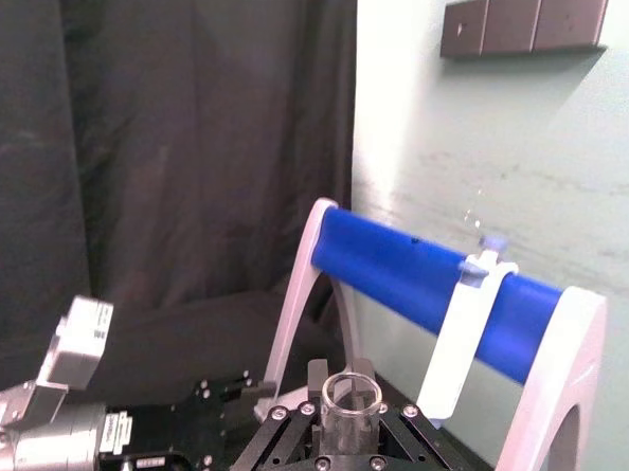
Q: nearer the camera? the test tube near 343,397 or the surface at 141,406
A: The test tube near 343,397.
